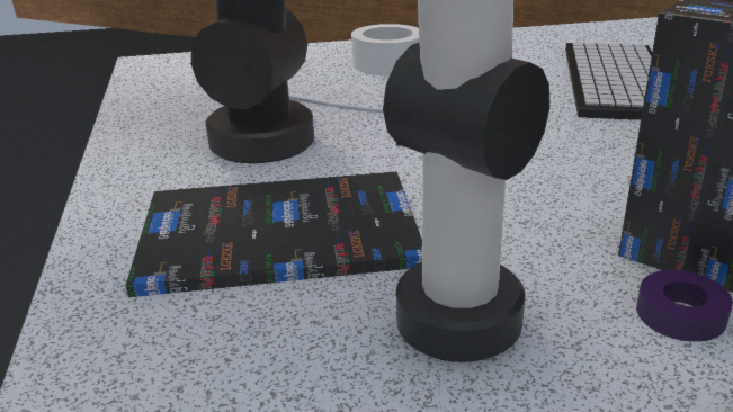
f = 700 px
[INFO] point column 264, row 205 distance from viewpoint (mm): 672
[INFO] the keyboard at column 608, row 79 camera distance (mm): 955
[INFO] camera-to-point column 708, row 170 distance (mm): 513
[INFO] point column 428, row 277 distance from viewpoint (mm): 484
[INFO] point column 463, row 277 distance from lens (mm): 466
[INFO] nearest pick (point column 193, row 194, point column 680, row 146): point column 680, row 146
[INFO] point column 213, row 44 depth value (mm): 737
